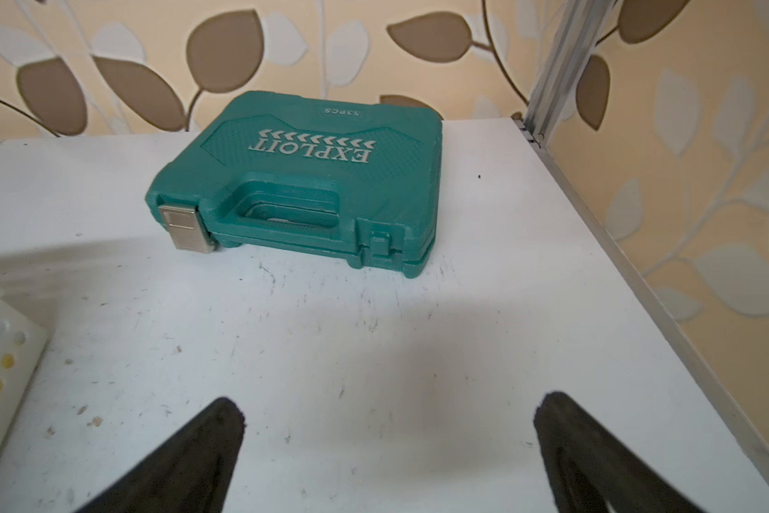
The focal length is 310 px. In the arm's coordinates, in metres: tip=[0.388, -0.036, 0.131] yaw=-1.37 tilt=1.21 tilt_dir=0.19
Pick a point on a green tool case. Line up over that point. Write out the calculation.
Green tool case: pixel (299, 182)
Going straight down, the gripper lands at: (377, 477)
Gap right in the picture: about -0.071 m
Gap up in the picture: about 0.185 m
Picture right, in the arm's axes = (cos(yaw), sin(yaw)) = (cos(-1.37), sin(-1.37)) = (0.199, -0.980)
Picture up, in the arm's axes = (-sin(yaw), cos(yaw)) = (0.980, 0.199)
Move = gap right * picture right + gap up * picture up = -0.071 * (0.199, -0.980) + 0.185 * (0.980, 0.199) = (0.167, 0.106) m
New position = tip + move = (0.388, -0.036) + (0.167, 0.106) = (0.555, 0.070) m
Distance to move = sqrt(0.167^2 + 0.106^2) = 0.198 m
Lined up already (within 0.02 m)? 0.198 >= 0.02, so no
